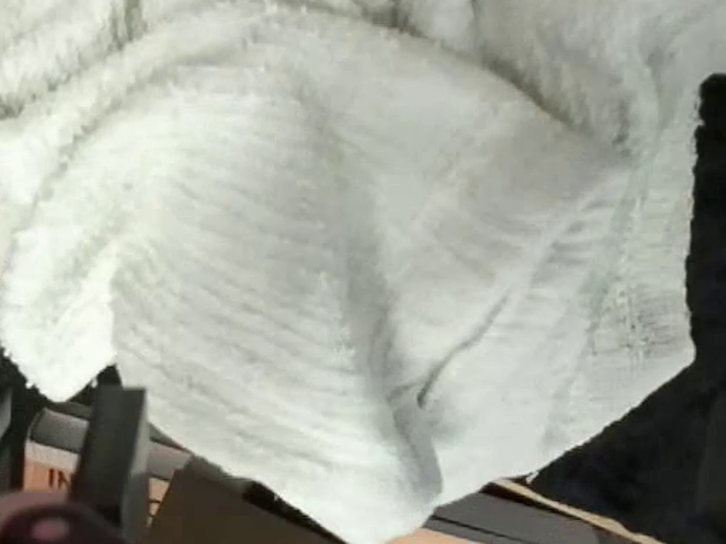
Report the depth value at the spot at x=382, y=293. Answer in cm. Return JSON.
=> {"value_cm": 21.7}
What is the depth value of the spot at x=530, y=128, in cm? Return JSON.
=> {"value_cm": 20.4}
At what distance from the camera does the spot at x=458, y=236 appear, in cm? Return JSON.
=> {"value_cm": 21.3}
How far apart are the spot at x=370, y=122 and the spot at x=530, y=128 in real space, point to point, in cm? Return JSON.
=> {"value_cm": 3.0}
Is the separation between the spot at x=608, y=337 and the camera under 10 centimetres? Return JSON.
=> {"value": false}
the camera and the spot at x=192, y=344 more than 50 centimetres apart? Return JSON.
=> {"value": false}
